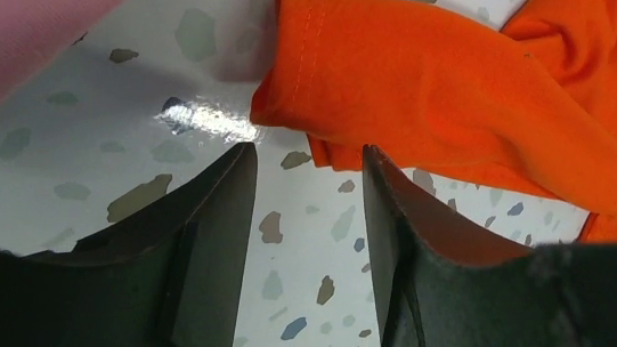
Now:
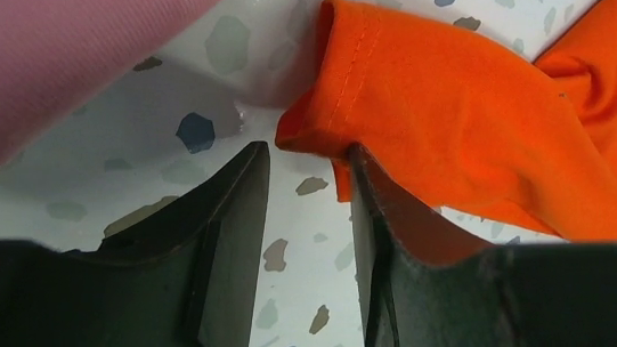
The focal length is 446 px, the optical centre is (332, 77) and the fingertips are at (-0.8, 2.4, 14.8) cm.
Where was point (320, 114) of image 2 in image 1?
[282, 91]
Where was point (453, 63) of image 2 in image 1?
[409, 35]
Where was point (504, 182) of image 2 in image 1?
[483, 144]
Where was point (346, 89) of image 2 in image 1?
[302, 67]
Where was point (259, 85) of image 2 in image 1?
[230, 68]
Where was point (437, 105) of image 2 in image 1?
[397, 75]
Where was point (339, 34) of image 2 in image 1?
[287, 18]
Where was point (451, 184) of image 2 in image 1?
[423, 147]
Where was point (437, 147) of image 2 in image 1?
[402, 114]
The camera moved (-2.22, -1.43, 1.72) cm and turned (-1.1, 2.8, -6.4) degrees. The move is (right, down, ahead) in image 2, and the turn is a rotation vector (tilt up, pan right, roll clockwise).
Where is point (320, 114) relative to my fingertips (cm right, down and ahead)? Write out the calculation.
Match in image 1: (282, 91)
Lens distortion: small
With the camera's turn undone = (282, 91) rotated by (1.1, -2.8, 6.4) degrees = (259, 76)
Disparity in x = 259 - 320 = -61 px
Pixels from centre = 259 - 332 = -73 px
Depth = (focal length × move right - pixels from centre × move ahead) / disparity = (446 × (-2.22) - (-73) × 1.72) / (-61) = (-990.12 - (-125.56)) / (-61) = -864.56 / (-61) = 14.2 cm
Right of the camera = (x - centre x) × depth / focal length = (320 - 332) × 14.2 / 446 = -0.4 cm
Down from the camera = (y - centre y) × depth / focal length = (114 - 77) × 14.2 / 446 = 1.2 cm
From the fingertips = (right, down, depth) - fingertips = (-0.4, 1.2, 14.2) - (-0.8, 2.4, 14.8) = (0.4, -1.2, -0.6) cm
Between the fingers? maybe
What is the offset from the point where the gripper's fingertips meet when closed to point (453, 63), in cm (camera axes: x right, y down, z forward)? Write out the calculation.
Match in image 1: (409, 35)
Lens distortion: small
With the camera's turn undone = (409, 35) rotated by (1.1, -2.8, 6.4) degrees = (392, 34)
Disparity in x = 392 - 453 = -61 px
Pixels from centre = 392 - 332 = 60 px
Depth = (focal length × move right - pixels from centre × move ahead) / disparity = (446 × (-2.22) - 60 × 1.72) / (-61) = (-990.12 - 103.2) / (-61) = -1093.32 / (-61) = 17.9 cm
Right of the camera = (x - centre x) × depth / focal length = (453 - 332) × 17.9 / 446 = 4.9 cm
Down from the camera = (y - centre y) × depth / focal length = (63 - 77) × 17.9 / 446 = -0.6 cm
From the fingertips = (right, down, depth) - fingertips = (4.9, -0.6, 17.9) - (-0.8, 2.4, 14.8) = (5.7, -3.0, 3.1) cm
Between the fingers? no
